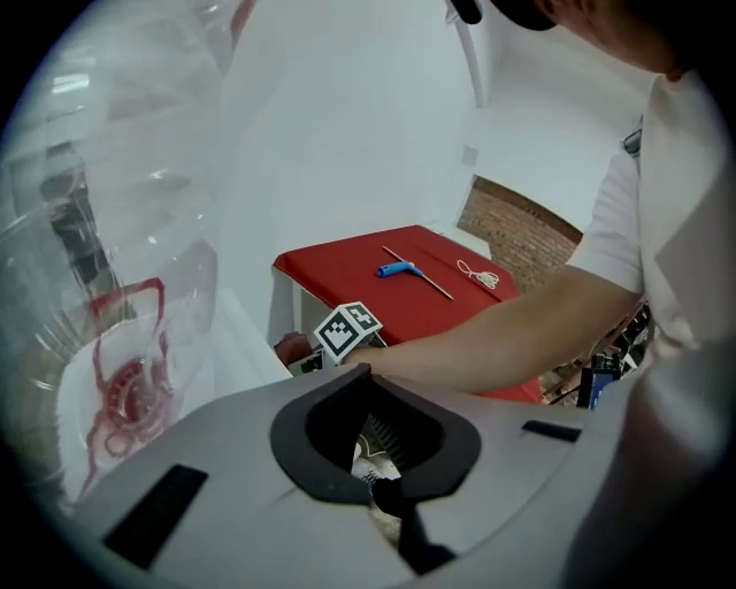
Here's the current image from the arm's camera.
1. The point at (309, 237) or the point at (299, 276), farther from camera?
The point at (309, 237).
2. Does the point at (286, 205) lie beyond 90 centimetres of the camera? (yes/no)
No.
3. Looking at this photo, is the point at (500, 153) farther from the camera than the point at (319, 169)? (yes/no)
Yes.
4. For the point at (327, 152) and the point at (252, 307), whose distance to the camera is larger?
The point at (252, 307).
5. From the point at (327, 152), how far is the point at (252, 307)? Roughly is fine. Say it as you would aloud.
Fifty-two centimetres.
